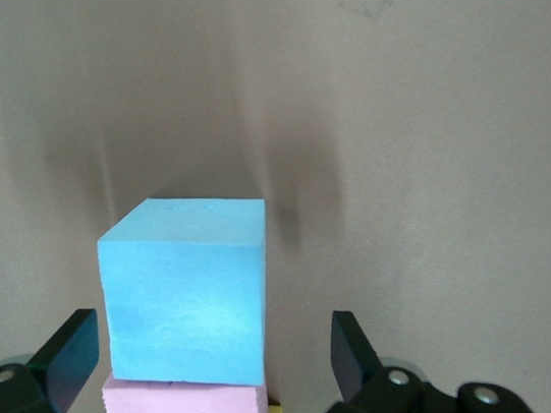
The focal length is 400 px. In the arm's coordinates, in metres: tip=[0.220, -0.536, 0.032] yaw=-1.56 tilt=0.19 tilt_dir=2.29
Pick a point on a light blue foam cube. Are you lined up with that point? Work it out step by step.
Light blue foam cube: pixel (185, 302)
Where the gripper would land: (214, 333)
Offset right in the image ≈ -0.007 m
Offset up in the image ≈ 0.023 m
Image right, in the arm's axes = (cos(yaw), sin(yaw)) = (cos(-1.56), sin(-1.56)) = (0.011, -1.000)
Image up, in the arm's axes = (-sin(yaw), cos(yaw)) = (1.000, 0.011)
Move = offset right × image right + offset up × image up = -0.007 × (0.011, -1.000) + 0.023 × (1.000, 0.011) = (0.023, 0.007) m
Target = tip + move = (0.220, -0.536) + (0.023, 0.007) = (0.243, -0.529) m
Distance to move = √(0.023² + 0.007²) = 0.024 m
Lined up (within 0.02 m)? 0.024 ≥ 0.02, so no
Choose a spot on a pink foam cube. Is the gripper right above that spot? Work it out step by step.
Pink foam cube: pixel (185, 407)
Where the gripper would land: (214, 333)
Offset right in the image ≈ -0.009 m
Offset up in the image ≈ -0.024 m
Image right, in the arm's axes = (cos(yaw), sin(yaw)) = (cos(-1.56), sin(-1.56)) = (0.011, -1.000)
Image up, in the arm's axes = (-sin(yaw), cos(yaw)) = (1.000, 0.011)
Move = offset right × image right + offset up × image up = -0.009 × (0.011, -1.000) + (-0.024) × (1.000, 0.011) = (-0.024, 0.009) m
Target = tip + move = (0.220, -0.536) + (-0.024, 0.009) = (0.196, -0.527) m
Distance to move = √((-0.024)² + 0.009²) = 0.026 m
Lined up (within 0.02 m)? 0.026 ≥ 0.02, so no
